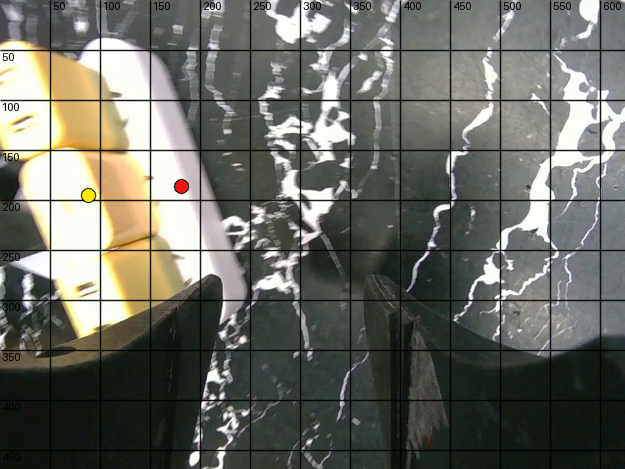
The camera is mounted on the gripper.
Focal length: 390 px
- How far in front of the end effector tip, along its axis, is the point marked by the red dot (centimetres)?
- ~5.7 cm
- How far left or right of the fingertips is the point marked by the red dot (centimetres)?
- left 5.5 cm
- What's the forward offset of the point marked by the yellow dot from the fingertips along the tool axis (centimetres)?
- ~2.6 cm
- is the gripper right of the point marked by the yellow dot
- yes
